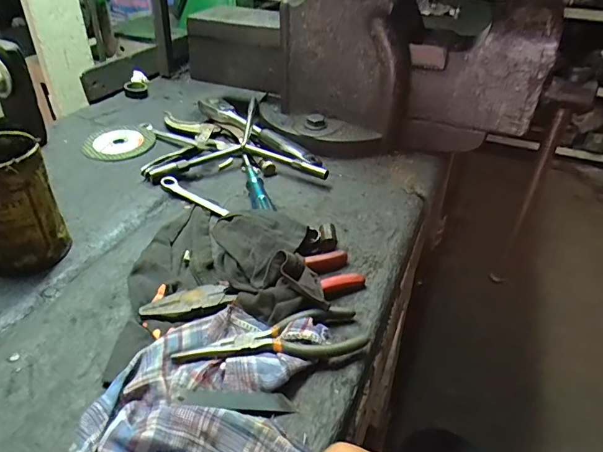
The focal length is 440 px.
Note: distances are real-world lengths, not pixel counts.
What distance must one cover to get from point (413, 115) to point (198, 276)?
38.2cm

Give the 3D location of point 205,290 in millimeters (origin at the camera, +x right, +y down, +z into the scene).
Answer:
(-88, 59, 399)

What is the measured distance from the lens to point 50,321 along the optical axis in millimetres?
376

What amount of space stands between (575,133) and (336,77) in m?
2.359

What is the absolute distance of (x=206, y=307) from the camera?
1.250ft

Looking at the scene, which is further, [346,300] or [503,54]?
[503,54]

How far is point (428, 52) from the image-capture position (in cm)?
56.5

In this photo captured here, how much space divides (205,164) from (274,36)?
211 mm

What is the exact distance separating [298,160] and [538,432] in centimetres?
133.5

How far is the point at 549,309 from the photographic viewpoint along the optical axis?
1740 millimetres

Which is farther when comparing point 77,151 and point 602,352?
point 602,352

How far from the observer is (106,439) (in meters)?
0.286

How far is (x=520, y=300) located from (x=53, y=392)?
1.751 meters

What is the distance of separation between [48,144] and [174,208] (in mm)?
260

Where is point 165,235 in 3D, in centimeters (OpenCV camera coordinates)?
(-14.4, 1.0, 46.5)

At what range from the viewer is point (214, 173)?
606 mm

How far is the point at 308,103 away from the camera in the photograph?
26.21 inches

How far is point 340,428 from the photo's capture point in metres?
0.316

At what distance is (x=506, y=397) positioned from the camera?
144.9 cm

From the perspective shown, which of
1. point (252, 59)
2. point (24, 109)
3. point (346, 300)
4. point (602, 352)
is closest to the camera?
point (346, 300)

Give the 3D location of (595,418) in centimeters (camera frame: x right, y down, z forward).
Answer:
(92.6, 60.8, 138.2)

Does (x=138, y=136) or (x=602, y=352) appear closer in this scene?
(x=138, y=136)

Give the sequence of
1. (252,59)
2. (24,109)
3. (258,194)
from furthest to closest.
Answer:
1. (252,59)
2. (24,109)
3. (258,194)
